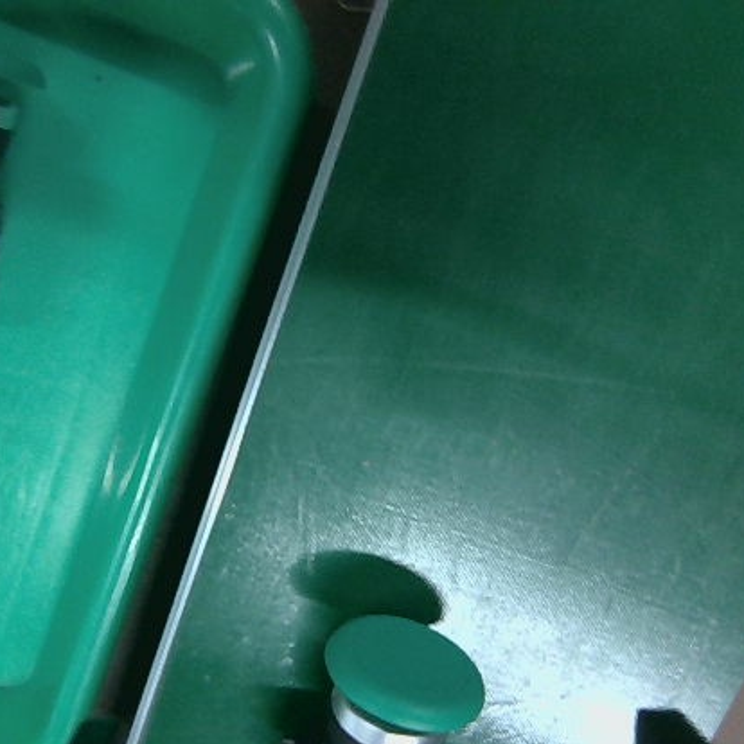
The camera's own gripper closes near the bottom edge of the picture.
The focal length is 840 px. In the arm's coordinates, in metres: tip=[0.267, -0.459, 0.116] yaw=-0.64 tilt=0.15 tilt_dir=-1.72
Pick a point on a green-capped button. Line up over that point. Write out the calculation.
Green-capped button: pixel (399, 669)
Where the gripper would land: (348, 623)
Gap right in the image ≈ 0.012 m
Gap up in the image ≈ -0.009 m
Image right, in the arm's axes = (cos(yaw), sin(yaw)) = (cos(-0.64), sin(-0.64)) = (0.802, -0.597)
Image up, in the arm's axes = (-sin(yaw), cos(yaw)) = (0.597, 0.802)
Move = gap right × image right + gap up × image up = 0.012 × (0.802, -0.597) + (-0.009) × (0.597, 0.802) = (0.004, -0.014) m
New position = tip + move = (0.267, -0.459) + (0.004, -0.014) = (0.271, -0.473) m
Distance to move = √(0.004² + (-0.014)²) = 0.015 m
Lined up already (within 0.02 m)? 0.015 < 0.02, so yes
